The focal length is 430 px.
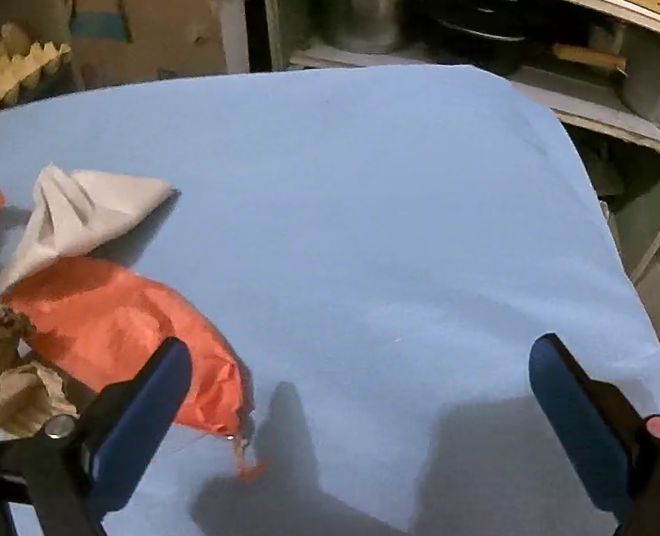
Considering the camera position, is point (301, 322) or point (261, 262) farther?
point (261, 262)

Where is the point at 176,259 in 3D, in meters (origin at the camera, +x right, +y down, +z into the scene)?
(-0.078, -0.003, 0.208)

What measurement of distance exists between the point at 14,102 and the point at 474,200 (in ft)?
2.248

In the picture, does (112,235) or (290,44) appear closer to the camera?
(112,235)

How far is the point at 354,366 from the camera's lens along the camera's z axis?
171 millimetres

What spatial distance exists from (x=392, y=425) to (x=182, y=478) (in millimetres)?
82

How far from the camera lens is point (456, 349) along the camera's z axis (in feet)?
0.568

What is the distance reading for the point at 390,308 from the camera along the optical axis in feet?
0.616

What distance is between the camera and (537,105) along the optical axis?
0.330m

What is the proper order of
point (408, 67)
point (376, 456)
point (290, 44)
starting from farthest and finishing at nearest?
point (290, 44) → point (408, 67) → point (376, 456)

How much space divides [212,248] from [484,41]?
0.573 meters

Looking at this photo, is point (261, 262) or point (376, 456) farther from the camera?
point (261, 262)

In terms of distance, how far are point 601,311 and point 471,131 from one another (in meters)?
0.151

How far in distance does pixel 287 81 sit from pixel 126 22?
42.4cm

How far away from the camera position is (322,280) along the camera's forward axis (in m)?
0.198

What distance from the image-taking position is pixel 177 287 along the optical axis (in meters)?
0.197

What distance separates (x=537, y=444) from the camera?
0.143 meters

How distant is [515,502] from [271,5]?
0.673m

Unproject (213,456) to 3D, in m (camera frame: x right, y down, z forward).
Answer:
(-0.044, 0.072, 0.148)

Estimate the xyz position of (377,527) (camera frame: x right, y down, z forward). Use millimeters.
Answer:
(15, 92, 130)

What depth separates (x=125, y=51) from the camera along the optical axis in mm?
565

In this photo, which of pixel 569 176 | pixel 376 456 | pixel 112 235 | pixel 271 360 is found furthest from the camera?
pixel 569 176

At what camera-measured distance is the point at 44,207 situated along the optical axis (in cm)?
19.1
